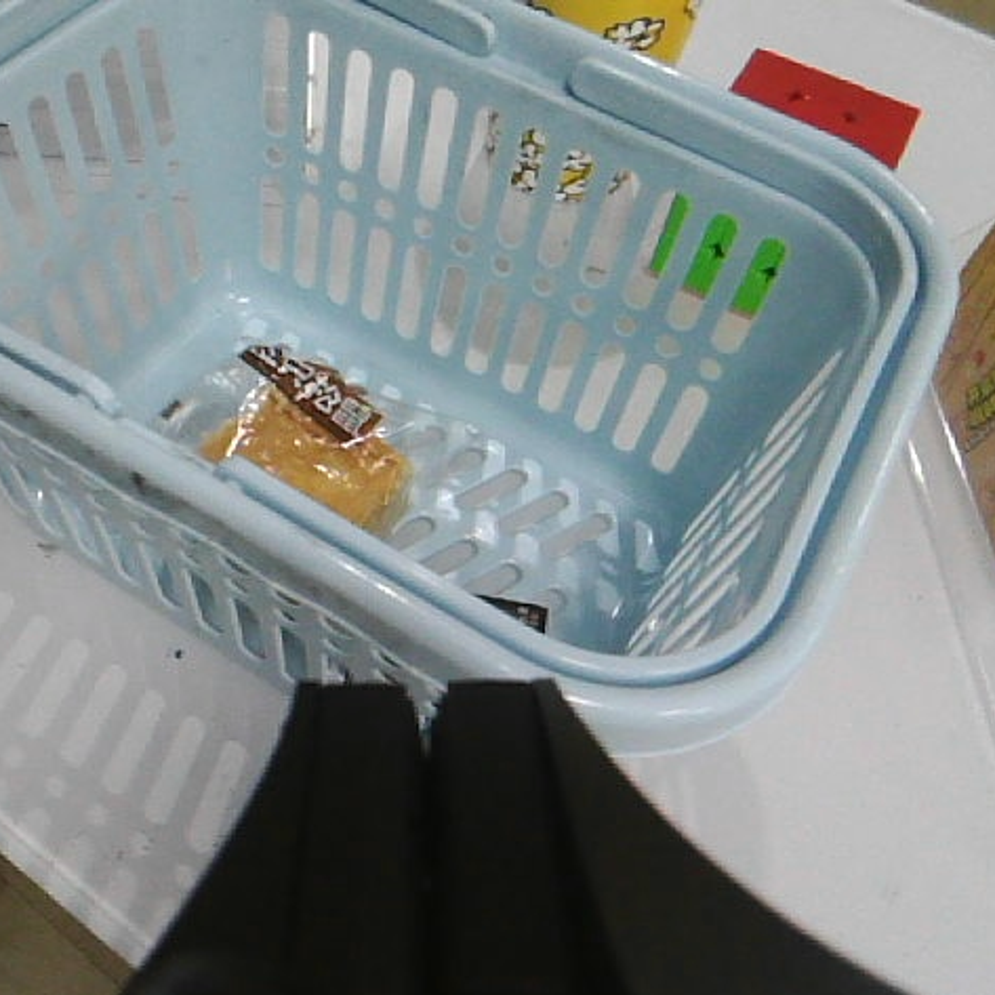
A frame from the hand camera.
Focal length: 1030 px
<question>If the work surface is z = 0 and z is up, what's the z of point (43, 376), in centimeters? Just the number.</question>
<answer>18.4</answer>
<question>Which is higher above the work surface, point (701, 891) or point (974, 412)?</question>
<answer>point (701, 891)</answer>
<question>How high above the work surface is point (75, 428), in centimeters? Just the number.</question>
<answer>18.5</answer>
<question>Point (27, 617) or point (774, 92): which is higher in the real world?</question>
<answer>point (774, 92)</answer>
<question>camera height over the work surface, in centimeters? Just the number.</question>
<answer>39.3</answer>
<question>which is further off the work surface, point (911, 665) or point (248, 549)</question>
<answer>point (248, 549)</answer>
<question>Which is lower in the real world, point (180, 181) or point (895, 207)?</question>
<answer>point (180, 181)</answer>
